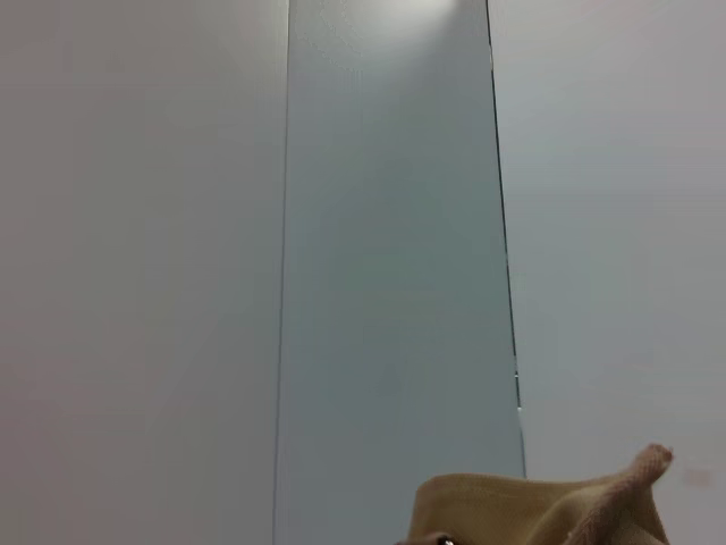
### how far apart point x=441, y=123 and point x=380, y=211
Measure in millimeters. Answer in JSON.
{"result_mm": 170}

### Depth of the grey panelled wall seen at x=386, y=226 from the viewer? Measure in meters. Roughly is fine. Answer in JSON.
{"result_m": 0.73}

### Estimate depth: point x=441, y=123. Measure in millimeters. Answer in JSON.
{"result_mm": 830}

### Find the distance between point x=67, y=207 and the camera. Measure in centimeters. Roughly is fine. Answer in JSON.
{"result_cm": 50}

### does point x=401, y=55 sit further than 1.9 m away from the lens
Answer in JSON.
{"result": false}

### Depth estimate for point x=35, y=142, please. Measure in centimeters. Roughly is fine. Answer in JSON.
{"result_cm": 49}

